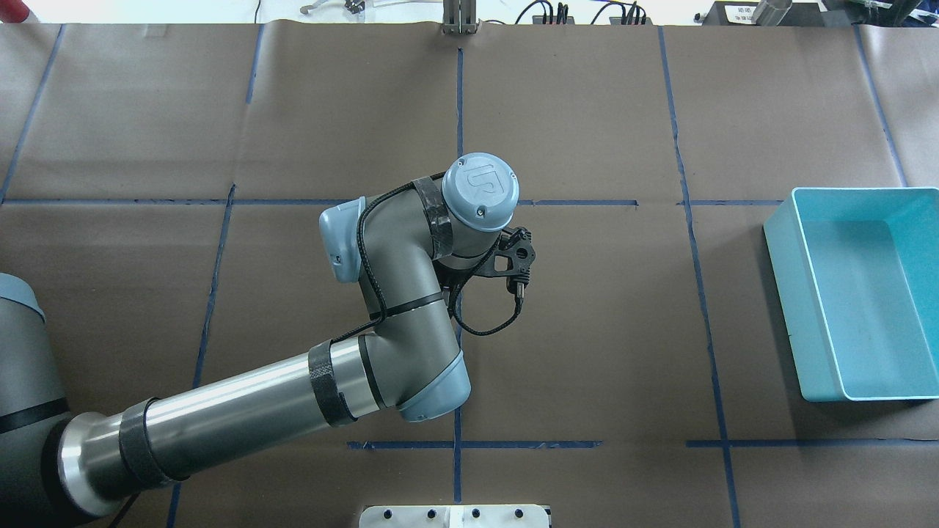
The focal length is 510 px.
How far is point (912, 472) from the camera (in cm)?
75.4
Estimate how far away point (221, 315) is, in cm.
82.2
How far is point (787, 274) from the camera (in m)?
0.813
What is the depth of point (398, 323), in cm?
47.7
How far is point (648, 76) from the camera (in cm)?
99.6
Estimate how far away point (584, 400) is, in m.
0.784
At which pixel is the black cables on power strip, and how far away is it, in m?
(637, 16), 1.129 m
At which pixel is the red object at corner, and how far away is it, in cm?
(11, 11), 114.1 cm
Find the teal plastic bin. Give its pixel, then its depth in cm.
(856, 269), 85.3 cm
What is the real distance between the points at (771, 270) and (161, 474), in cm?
88.7
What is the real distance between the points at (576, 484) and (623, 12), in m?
0.970
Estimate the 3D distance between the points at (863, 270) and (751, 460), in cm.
38.1
